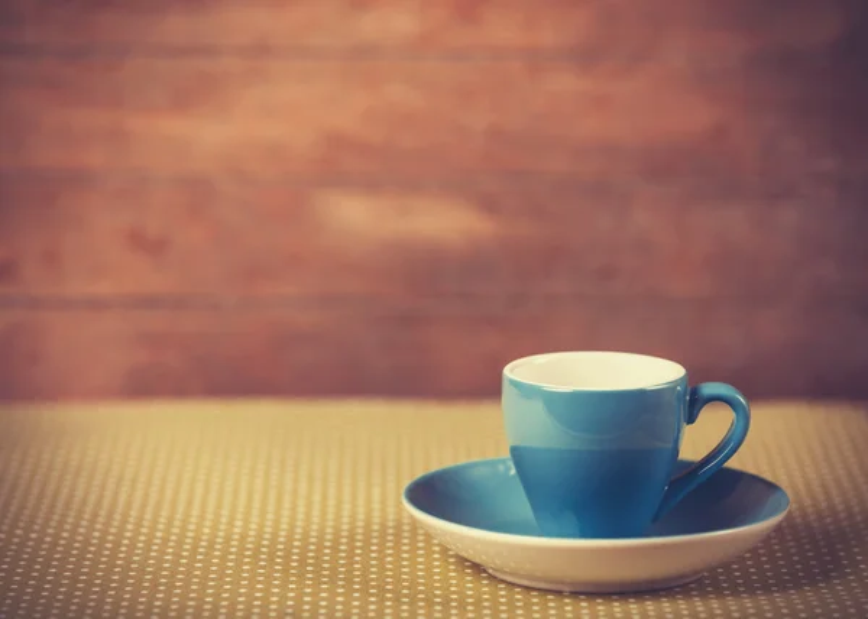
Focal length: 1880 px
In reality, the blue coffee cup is 7.9 cm wide.
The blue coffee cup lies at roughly 62.3 cm from the camera.
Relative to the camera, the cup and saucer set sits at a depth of 63.2 cm.
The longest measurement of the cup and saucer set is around 12.7 cm.
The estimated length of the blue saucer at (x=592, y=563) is 11.5 cm.
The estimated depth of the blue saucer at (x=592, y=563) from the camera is 60.1 cm.
